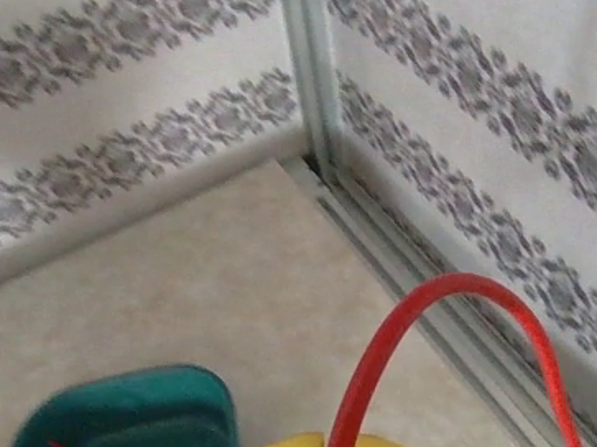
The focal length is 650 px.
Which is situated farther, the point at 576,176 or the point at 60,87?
the point at 60,87

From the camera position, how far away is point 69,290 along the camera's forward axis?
0.654 meters

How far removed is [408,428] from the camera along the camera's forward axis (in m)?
0.497

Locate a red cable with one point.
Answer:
(359,385)

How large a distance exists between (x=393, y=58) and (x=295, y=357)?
27.0 cm

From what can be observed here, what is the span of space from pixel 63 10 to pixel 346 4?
24.7cm

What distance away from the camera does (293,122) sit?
0.743m

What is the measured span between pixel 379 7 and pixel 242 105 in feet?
0.704

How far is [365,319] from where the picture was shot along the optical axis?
574mm

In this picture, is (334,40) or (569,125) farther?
(334,40)

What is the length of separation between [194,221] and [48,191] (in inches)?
5.86

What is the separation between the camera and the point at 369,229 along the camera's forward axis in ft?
2.209

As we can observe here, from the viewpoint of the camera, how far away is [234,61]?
0.664m

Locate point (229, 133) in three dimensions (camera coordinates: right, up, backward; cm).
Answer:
(-7.5, 9.8, -71.3)

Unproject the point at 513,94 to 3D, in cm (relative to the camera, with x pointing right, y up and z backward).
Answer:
(14.3, 8.5, -42.3)

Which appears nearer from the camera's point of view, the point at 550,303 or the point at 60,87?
the point at 550,303

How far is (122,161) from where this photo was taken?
67.5 cm

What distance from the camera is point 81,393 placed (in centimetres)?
49.1
